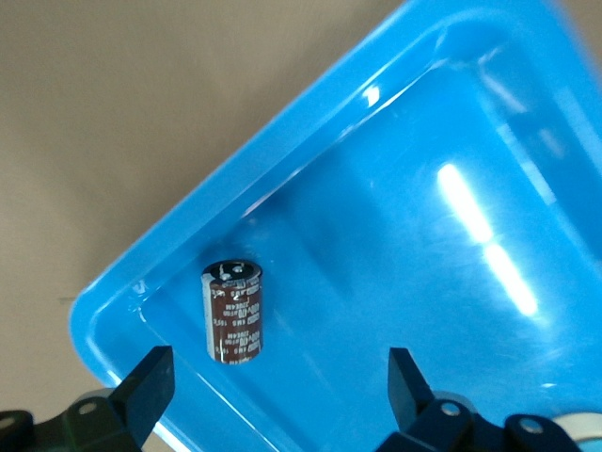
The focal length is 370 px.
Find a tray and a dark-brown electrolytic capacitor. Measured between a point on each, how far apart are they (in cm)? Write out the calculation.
Tray: pixel (423, 188), depth ≈ 17.3 cm
Dark-brown electrolytic capacitor: pixel (232, 312), depth ≈ 17.4 cm
Gap in the image plane ≈ 10.8 cm
Depth gap = 17.4 − 17.3 = 0.1 cm
Distance = √(gap in the image plane² + depth gap²) = √(10.8² + 0.1²) = 10.8 cm
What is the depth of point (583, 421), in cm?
20.5
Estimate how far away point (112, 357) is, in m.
0.195
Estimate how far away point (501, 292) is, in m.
0.185
